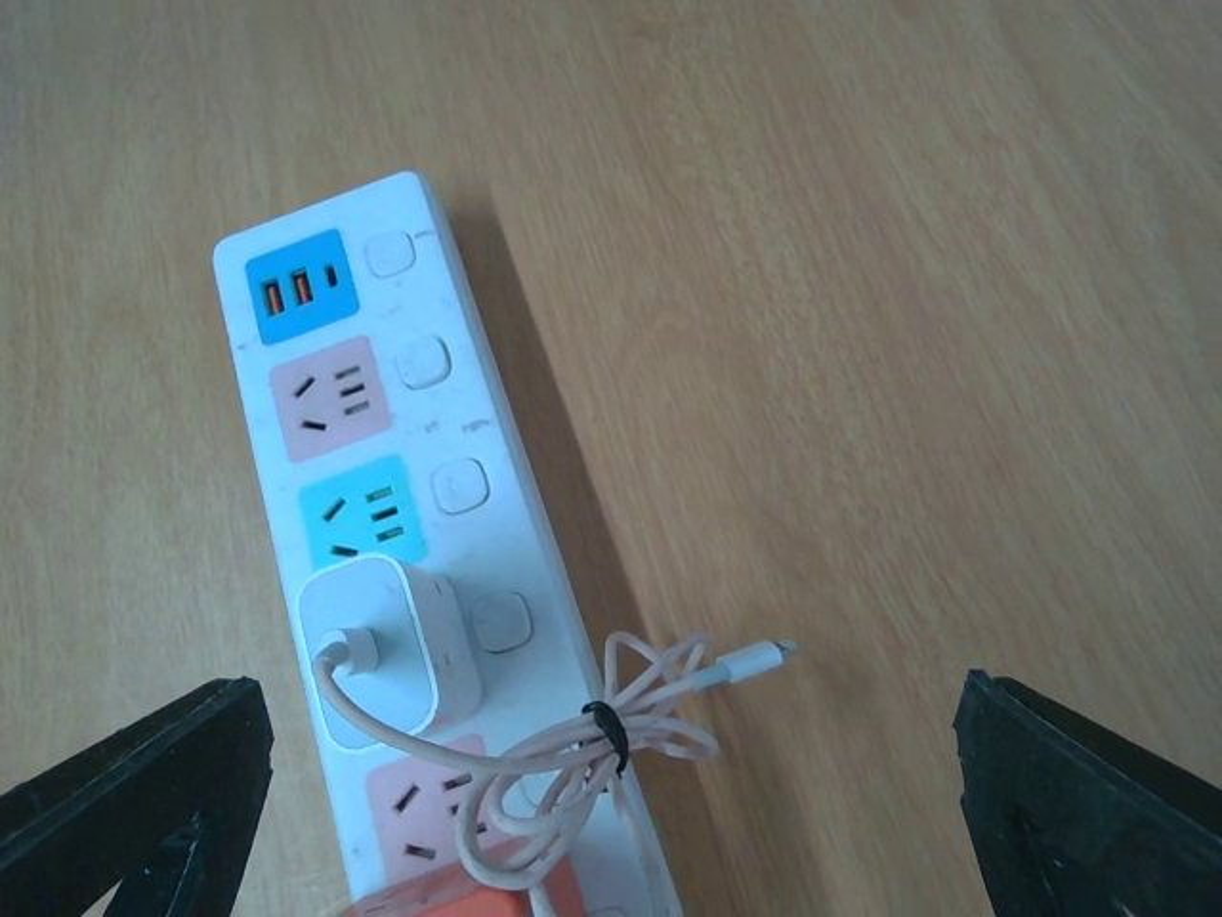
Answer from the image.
Edge to edge, the socket near x=329, y=392 spans 3.4 cm.
Straight-line distance, the long white power strip near x=384, y=434 to the socket near x=329, y=392: 2.4 cm.
Of the two, the socket near x=329, y=392 and the plug near x=375, y=612, the farther is the socket.
The estimated depth of the long white power strip near x=384, y=434 from the camera is 22.7 cm.
